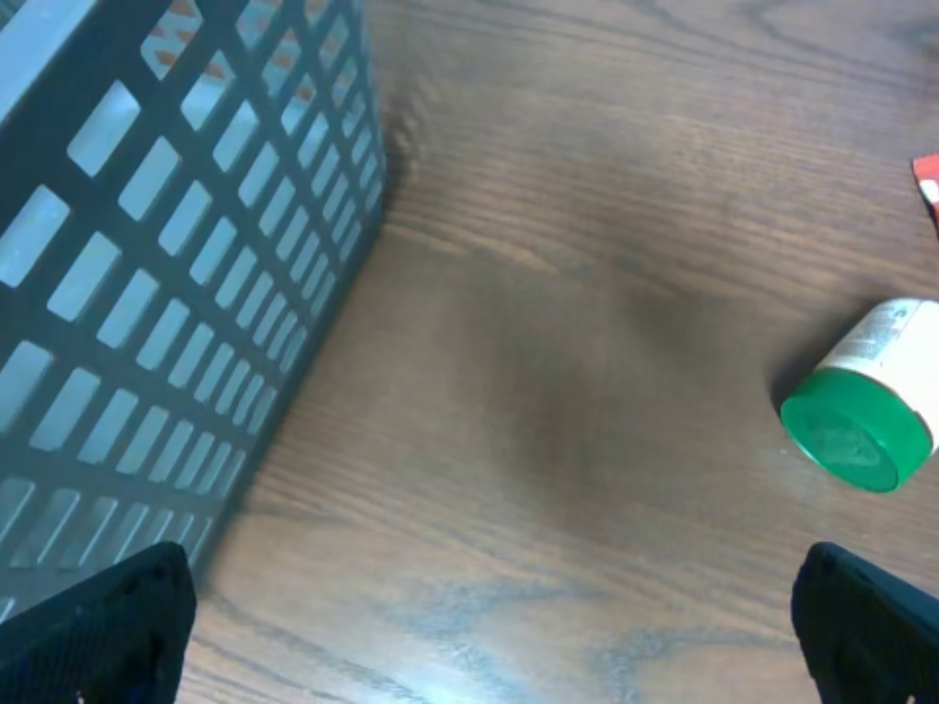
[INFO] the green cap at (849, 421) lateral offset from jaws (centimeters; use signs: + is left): -17.3
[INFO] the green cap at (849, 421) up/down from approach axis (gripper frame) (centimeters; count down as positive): 8.9
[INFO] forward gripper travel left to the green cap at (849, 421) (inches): 7.3
